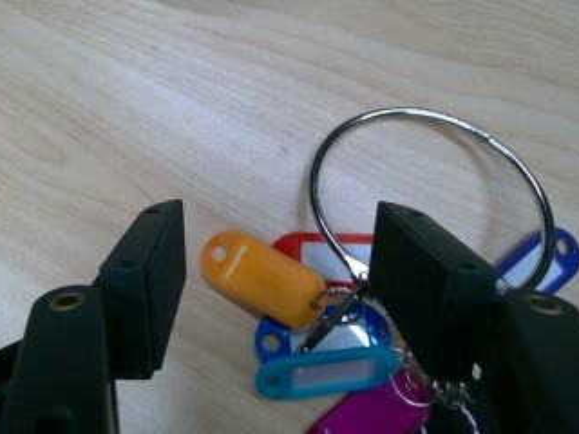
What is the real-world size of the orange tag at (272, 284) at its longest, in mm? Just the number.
47
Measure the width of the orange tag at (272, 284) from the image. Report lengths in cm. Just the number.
2.1
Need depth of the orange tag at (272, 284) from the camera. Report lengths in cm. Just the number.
13.8
